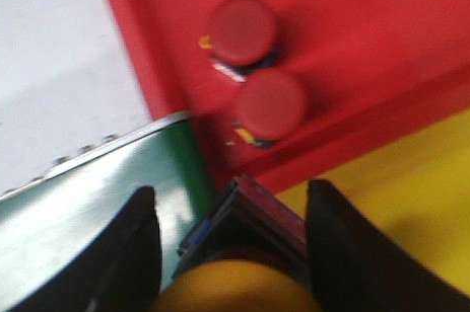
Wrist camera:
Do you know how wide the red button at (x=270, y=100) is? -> ~0.035m
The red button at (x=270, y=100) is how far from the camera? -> ~0.257m
